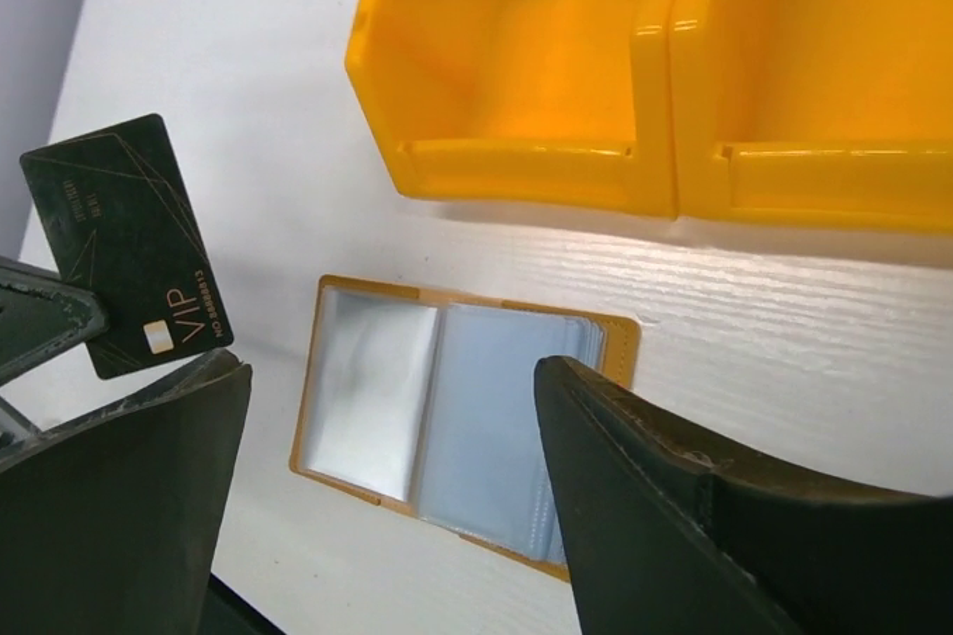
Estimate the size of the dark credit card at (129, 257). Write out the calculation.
Real span ≈ 8.4 cm
Edge pixels: (89, 134), (164, 363)
Apparent span = √((164 − 89)² + (363 − 134)²) = 241 px
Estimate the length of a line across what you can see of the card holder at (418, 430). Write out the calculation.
Real span ≈ 10.1 cm
Edge pixels: (443, 525), (481, 298)
Apparent span = √((481 − 443)² + (525 − 298)²) = 230 px
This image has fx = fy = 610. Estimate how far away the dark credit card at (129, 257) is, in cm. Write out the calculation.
Depth = focal length × real span / apparent span = 610 × 8.4 / 241 = 21.3 cm
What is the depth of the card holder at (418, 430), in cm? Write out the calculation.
Depth = focal length × real span / apparent span = 610 × 10.1 / 230 = 26.8 cm
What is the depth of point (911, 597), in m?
0.045
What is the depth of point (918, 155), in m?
0.151
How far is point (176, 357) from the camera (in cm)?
22.0
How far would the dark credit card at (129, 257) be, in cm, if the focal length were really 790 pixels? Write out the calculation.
Depth = focal length × real span / apparent span = 790 × 8.4 / 241 = 27.5 cm
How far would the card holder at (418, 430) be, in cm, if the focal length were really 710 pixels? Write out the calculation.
Depth = focal length × real span / apparent span = 710 × 10.1 / 230 = 31.2 cm
